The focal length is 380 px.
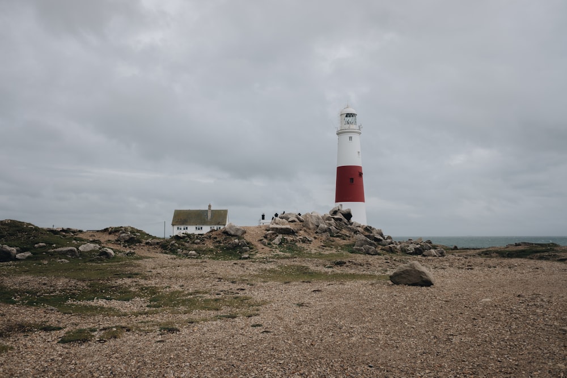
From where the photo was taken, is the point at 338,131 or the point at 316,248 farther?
the point at 338,131

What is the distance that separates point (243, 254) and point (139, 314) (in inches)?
855

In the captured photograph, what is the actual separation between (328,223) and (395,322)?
37.4 meters

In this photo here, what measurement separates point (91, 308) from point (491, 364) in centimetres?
1969

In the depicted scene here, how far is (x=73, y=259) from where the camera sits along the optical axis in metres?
35.4

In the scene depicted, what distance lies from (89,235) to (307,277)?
1134 inches

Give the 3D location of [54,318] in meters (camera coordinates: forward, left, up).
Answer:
(19.12, 11.46, -6.46)

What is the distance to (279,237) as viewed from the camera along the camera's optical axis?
47.5 metres

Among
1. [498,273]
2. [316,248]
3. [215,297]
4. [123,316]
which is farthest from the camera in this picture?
[316,248]

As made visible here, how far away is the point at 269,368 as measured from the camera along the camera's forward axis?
1284 cm

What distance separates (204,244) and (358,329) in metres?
31.5

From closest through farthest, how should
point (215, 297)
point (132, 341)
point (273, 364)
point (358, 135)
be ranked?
point (273, 364)
point (132, 341)
point (215, 297)
point (358, 135)

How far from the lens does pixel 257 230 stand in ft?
168

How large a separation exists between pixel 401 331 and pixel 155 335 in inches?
419

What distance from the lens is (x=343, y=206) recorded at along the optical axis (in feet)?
195

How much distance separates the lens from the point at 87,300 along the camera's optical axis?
23.0m

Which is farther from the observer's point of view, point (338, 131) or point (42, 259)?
point (338, 131)

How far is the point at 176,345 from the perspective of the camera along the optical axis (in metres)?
15.1

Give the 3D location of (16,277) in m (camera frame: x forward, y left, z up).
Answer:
(26.81, 18.69, -6.20)

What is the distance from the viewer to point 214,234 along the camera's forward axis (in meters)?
49.0

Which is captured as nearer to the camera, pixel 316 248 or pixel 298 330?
pixel 298 330

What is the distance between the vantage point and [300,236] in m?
49.9

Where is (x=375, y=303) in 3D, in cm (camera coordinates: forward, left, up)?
(2127, -509, -636)
